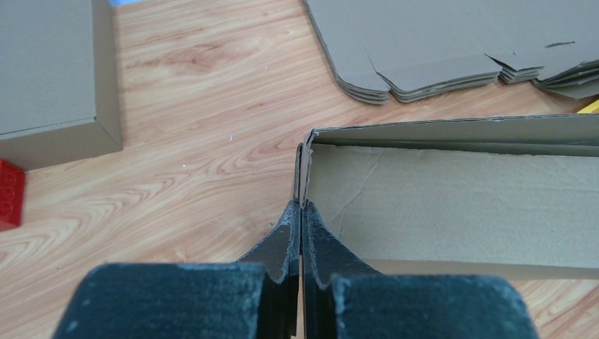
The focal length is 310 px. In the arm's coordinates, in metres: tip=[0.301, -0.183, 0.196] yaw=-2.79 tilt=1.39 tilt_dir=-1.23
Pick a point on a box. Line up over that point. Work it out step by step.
Box: pixel (58, 88)
Spot straight below the gripper: (291, 276)
Offset right in the picture ≈ -0.248 m
Offset up in the picture ≈ 0.168 m
Picture right, in the arm's axes = (cos(yaw), sin(yaw)) = (cos(-2.79), sin(-2.79)) = (-0.939, -0.344)
Picture up, in the arm's axes = (-sin(yaw), cos(yaw)) = (0.344, -0.939)
Move = offset right · picture right + offset up · picture up = -0.248 · (-0.939, -0.344) + 0.168 · (0.344, -0.939) = (0.291, -0.072) m
Target = tip + move = (0.301, -0.183) + (0.291, -0.072) = (0.592, -0.255) m
Length of the move = √(0.291² + (-0.072)²) = 0.300 m
Lined up already (within 0.02 m)? 0.300 ≥ 0.02, so no
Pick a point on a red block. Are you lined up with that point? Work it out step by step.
Red block: pixel (11, 173)
Spot straight below the gripper: (291, 276)
Offset right in the picture ≈ -0.294 m
Offset up in the picture ≈ 0.091 m
Picture right, in the arm's axes = (cos(yaw), sin(yaw)) = (cos(-2.79), sin(-2.79)) = (-0.939, -0.344)
Picture up, in the arm's axes = (-sin(yaw), cos(yaw)) = (0.344, -0.939)
Move = offset right · picture right + offset up · picture up = -0.294 · (-0.939, -0.344) + 0.091 · (0.344, -0.939) = (0.307, 0.016) m
Target = tip + move = (0.301, -0.183) + (0.307, 0.016) = (0.608, -0.167) m
Length of the move = √(0.307² + 0.016²) = 0.307 m
Lined up (within 0.02 m)? 0.307 ≥ 0.02, so no
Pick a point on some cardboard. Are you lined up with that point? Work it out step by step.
Cardboard: pixel (435, 46)
Spot straight below the gripper: (291, 276)
Offset right in the picture ≈ 0.210 m
Offset up in the picture ≈ 0.340 m
Picture right, in the arm's axes = (cos(yaw), sin(yaw)) = (cos(-2.79), sin(-2.79)) = (-0.939, -0.344)
Picture up, in the arm's axes = (-sin(yaw), cos(yaw)) = (0.344, -0.939)
Move = offset right · picture right + offset up · picture up = 0.210 · (-0.939, -0.344) + 0.340 · (0.344, -0.939) = (-0.080, -0.391) m
Target = tip + move = (0.301, -0.183) + (-0.080, -0.391) = (0.221, -0.574) m
Length of the move = √((-0.080)² + (-0.391)²) = 0.399 m
Lined up (within 0.02 m)? 0.399 ≥ 0.02, so no
